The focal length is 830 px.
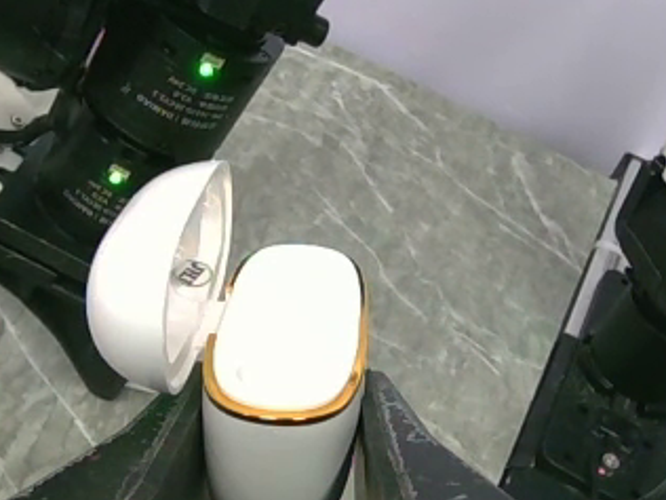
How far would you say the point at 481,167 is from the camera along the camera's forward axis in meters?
0.67

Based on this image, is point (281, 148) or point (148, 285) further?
point (281, 148)

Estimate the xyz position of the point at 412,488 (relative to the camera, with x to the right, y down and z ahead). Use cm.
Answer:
(0.9, 2.7, 9.1)

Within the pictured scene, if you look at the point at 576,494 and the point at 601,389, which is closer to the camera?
the point at 576,494

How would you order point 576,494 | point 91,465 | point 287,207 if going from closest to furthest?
point 91,465, point 576,494, point 287,207

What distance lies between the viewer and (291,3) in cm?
24.9

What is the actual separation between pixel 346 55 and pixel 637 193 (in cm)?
36.9

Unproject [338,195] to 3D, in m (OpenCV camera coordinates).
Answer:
(0.004, -0.038, 0.585)

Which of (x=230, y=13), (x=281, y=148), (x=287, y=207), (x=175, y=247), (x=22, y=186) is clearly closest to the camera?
(x=175, y=247)

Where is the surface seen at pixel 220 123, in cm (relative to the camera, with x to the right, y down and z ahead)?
(-4.0, -4.4, 29.4)

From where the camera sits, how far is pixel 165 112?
0.28 metres

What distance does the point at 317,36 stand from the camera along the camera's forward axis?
270 mm

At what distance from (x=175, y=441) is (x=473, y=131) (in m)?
0.63

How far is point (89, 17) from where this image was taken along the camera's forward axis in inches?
10.21

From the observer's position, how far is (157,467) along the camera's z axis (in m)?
0.10

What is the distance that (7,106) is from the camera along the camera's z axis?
0.34 metres

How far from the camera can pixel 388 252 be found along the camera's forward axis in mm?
553

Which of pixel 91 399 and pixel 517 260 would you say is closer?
pixel 91 399

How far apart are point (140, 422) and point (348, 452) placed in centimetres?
3.1

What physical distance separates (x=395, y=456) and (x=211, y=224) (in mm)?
57

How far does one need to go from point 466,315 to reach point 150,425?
0.43 metres

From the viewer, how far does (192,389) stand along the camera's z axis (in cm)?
12.4
